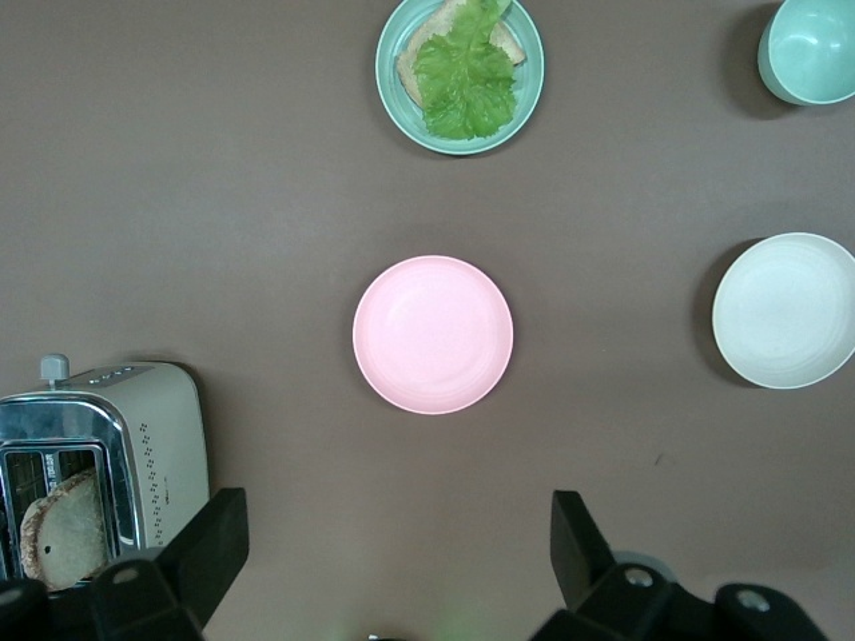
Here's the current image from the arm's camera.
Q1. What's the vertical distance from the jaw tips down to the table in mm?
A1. 509

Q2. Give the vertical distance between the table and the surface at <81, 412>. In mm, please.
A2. 174

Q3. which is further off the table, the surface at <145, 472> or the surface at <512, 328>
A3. surface at <145, 472>

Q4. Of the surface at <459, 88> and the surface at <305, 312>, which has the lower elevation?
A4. surface at <305, 312>

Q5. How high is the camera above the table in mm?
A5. 664

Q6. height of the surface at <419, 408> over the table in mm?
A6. 16

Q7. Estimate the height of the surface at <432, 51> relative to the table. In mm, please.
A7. 36

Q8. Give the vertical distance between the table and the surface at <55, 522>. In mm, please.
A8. 203

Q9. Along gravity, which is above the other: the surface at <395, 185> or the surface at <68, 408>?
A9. surface at <68, 408>

